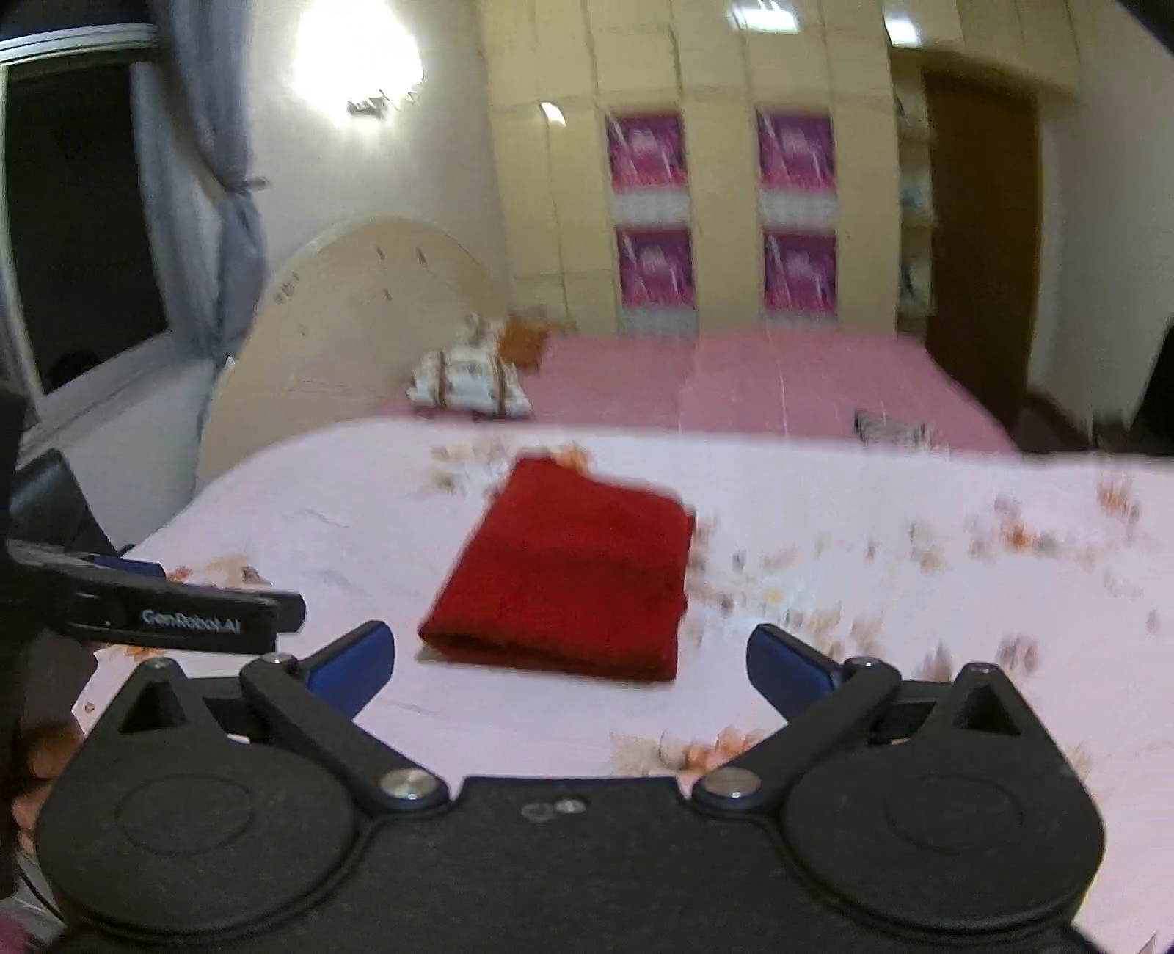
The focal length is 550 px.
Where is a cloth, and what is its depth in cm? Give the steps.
Pixel: (568, 580)
Edges: (460, 552), (685, 580)
Size in the image = sqrt((685 - 460)^2 + (580 - 552)^2) = 227 px
Actual size ≈ 20.6 cm
Distance = focal length * actual size / size in the image = 550 * 20.6 / 227 = 49.9 cm
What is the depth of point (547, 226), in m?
2.579
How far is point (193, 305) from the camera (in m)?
1.089
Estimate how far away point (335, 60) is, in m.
1.253
